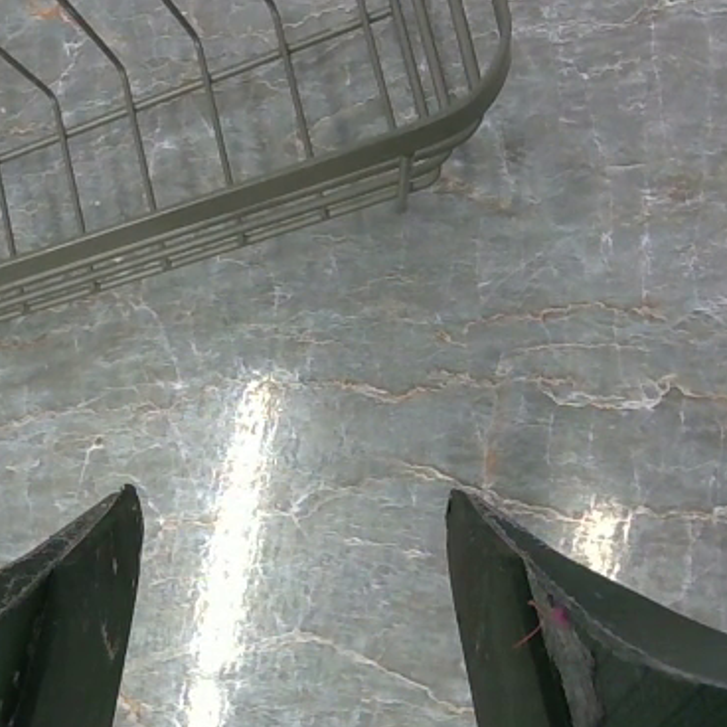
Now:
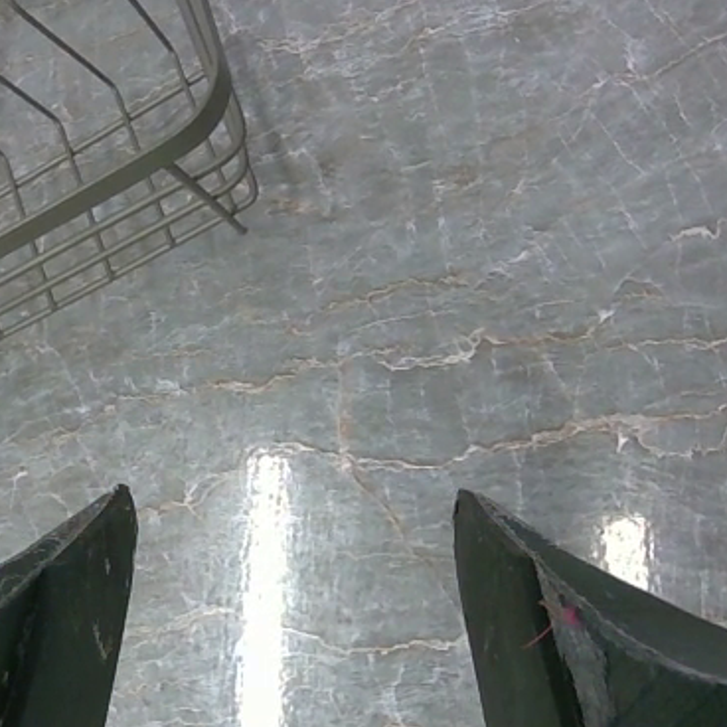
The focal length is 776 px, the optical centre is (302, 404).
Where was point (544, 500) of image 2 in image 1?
[715, 583]
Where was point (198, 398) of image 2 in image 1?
[320, 396]
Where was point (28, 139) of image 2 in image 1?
[145, 49]
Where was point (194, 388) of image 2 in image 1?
[317, 383]
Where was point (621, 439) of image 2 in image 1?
out of view
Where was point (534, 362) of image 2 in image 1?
out of view
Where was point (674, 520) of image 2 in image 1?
out of view
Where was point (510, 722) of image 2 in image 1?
on the gripper
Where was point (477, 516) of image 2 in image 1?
on the gripper
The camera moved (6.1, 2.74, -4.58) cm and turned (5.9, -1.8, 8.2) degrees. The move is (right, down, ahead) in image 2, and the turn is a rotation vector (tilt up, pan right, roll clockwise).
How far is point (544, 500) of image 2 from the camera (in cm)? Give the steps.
Match in image 1: (715, 583)
Lens distortion: small
Without the rotation = (715, 583) rotated by (-5.9, 1.8, -8.2) degrees = (786, 607)
Shift in x = 786 - 544 = 242 px
Pixels from centre = 786 - 302 = 484 px
Depth = (focal length * move right - pixels from centre * move ahead) / shift = (776 * 6.1 - 484 * (-4.58)) / 242 = (4733.6 - (-2216.72)) / 242 = 6950.32 / 242 = 28.7 cm
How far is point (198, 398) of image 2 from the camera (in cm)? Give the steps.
Match in image 1: (320, 396)
Lens distortion: small
Without the rotation = (320, 396) rotated by (-5.9, 1.8, -8.2) degrees = (349, 472)
Shift in x = 349 - 198 = 151 px
Pixels from centre = 349 - 302 = 47 px
Depth = (focal length * move right - pixels from centre * move ahead) / shift = (776 * 6.1 - 47 * (-4.58)) / 151 = (4733.6 - (-215.26)) / 151 = 4948.86 / 151 = 32.8 cm
